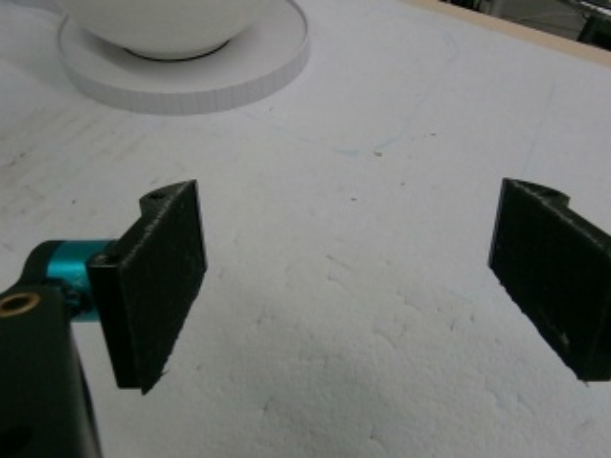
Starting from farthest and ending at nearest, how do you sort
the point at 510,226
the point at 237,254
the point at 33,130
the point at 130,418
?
the point at 33,130
the point at 237,254
the point at 130,418
the point at 510,226

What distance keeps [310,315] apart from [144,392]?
0.094 meters

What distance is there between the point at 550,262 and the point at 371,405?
0.086 m

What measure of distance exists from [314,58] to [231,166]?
0.122m

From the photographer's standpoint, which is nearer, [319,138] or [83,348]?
[83,348]

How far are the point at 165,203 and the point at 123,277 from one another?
28 millimetres

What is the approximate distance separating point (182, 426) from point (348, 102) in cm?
20.3

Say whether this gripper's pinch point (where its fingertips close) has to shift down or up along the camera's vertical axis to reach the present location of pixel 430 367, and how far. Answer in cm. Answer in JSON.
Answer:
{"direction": "down", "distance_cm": 4.4}

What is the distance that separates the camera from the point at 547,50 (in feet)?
1.036

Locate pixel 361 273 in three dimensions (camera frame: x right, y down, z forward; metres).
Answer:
(0.025, 0.020, 0.183)

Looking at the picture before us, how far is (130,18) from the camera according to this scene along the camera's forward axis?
0.215 metres

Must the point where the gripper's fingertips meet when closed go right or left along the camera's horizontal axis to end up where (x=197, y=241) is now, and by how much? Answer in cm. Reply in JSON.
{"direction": "left", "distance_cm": 4.1}

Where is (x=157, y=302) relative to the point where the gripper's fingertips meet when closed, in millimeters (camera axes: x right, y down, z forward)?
(-42, 7, -25)

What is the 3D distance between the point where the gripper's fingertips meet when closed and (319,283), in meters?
0.068

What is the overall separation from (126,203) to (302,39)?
166mm

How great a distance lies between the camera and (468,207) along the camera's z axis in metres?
0.210

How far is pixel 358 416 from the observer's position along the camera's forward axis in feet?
0.475

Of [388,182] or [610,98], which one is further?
[610,98]

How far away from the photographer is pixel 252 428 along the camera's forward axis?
0.141 m

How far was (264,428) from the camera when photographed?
0.463ft

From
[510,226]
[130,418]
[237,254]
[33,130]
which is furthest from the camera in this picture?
[33,130]

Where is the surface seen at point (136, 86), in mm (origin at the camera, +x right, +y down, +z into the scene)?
(-95, -80, 235)

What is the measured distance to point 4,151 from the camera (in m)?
0.218

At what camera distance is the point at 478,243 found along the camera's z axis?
0.641 feet

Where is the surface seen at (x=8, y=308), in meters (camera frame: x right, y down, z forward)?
(-0.050, 0.013, 0.070)

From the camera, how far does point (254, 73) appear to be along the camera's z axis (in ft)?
0.831
